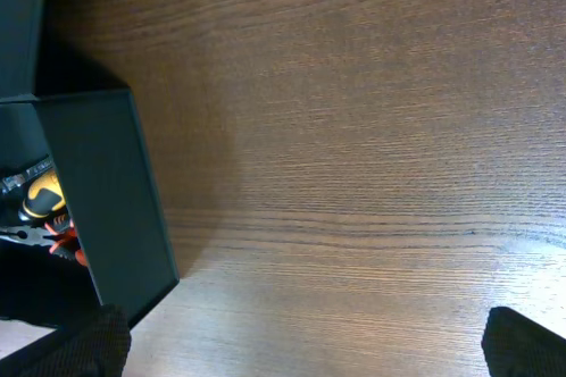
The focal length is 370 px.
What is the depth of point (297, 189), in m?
0.28
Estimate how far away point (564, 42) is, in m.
0.20
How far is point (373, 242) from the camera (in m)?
0.28
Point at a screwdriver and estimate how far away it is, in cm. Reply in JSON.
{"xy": [44, 202], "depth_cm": 32.4}
